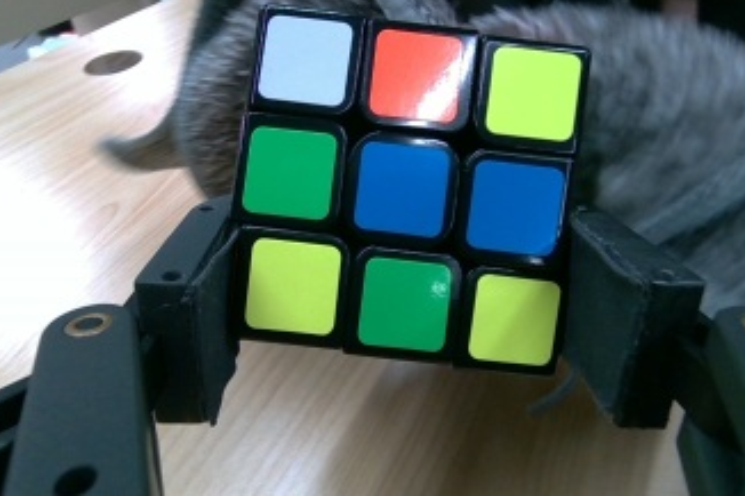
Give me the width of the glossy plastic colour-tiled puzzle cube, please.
approximately 0.057 m
